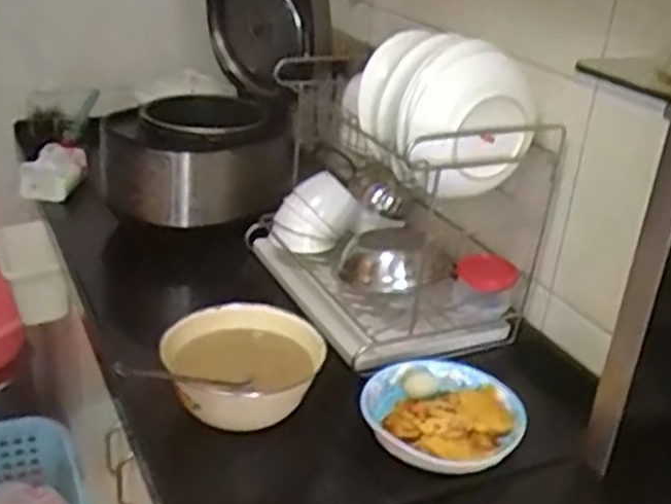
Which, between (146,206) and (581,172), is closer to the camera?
(581,172)

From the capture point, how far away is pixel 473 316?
3.669 ft

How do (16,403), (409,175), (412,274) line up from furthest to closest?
(16,403) → (412,274) → (409,175)

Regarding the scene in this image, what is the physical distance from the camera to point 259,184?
141.1 cm

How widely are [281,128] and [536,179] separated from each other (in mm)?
506

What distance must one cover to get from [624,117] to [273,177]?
632 mm

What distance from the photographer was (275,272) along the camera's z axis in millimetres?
1344

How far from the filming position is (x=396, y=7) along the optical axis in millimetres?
1537

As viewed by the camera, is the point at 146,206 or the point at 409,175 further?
the point at 146,206

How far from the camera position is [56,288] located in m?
1.419

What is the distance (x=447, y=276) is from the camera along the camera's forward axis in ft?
3.780

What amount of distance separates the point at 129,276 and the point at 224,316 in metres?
0.382

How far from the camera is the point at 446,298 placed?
3.650ft

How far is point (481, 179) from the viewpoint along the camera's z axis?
1.035 meters

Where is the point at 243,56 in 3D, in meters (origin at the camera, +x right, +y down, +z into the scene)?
(-0.177, -0.377, 1.516)

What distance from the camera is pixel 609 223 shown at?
1082mm

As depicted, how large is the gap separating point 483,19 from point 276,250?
755 millimetres

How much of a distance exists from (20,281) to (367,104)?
2.432 ft

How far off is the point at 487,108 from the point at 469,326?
1.024 ft

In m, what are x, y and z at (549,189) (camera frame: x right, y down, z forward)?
(0.291, -0.085, 1.078)

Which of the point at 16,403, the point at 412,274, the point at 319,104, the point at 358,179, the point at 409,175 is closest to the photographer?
the point at 409,175

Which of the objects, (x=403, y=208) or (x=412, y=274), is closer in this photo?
(x=412, y=274)

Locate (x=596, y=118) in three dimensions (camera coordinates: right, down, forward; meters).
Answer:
(0.339, -0.173, 1.026)
